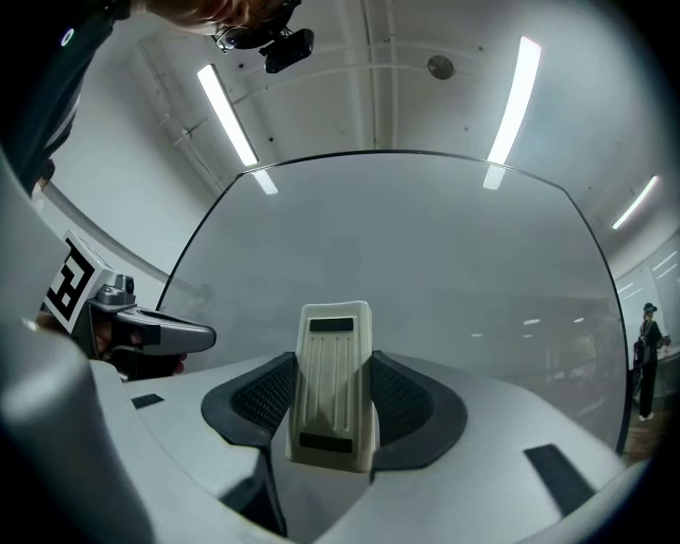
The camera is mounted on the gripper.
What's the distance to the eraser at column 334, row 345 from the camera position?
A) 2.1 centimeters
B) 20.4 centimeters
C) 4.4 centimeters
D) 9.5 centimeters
D
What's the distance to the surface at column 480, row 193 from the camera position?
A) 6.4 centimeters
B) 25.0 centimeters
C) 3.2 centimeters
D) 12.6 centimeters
B
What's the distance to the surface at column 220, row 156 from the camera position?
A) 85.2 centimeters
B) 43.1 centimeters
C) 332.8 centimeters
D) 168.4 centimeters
D
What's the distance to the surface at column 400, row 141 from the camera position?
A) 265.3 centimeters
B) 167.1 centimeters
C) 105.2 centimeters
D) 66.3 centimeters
B
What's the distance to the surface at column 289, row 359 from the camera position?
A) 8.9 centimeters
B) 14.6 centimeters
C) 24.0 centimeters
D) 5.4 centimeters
A
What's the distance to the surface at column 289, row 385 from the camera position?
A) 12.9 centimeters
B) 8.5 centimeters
B
